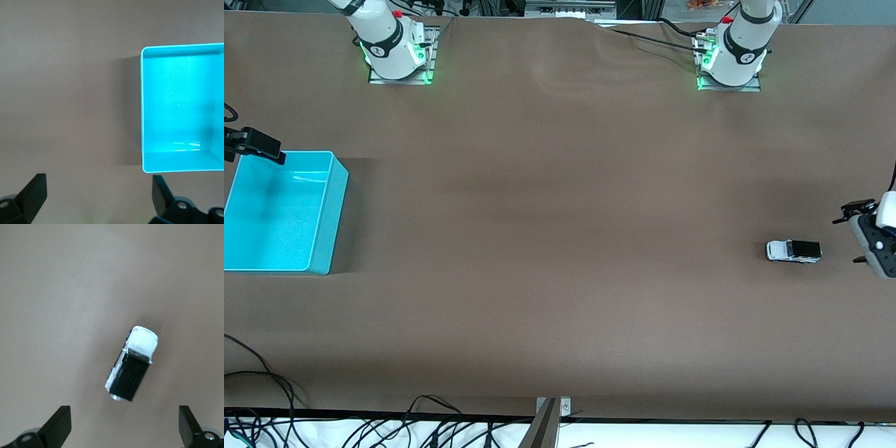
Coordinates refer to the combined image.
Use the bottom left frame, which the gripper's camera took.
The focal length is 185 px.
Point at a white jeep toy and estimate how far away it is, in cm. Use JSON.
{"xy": [131, 365], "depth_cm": 29.8}
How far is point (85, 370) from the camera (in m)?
0.334
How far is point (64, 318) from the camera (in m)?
0.320
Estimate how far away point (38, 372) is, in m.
0.322
